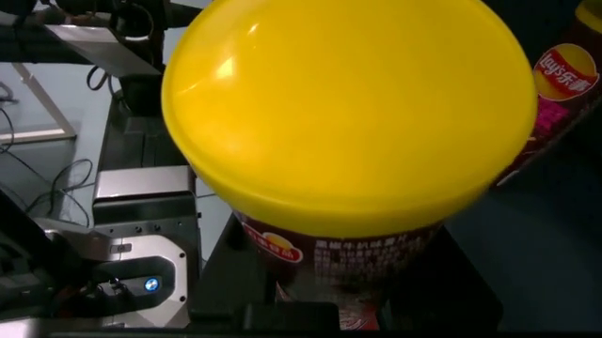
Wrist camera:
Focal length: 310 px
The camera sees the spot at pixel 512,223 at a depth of 36.7cm.
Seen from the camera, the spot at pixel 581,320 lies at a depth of 30.6cm.
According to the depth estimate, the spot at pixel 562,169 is 38.4cm from the camera.
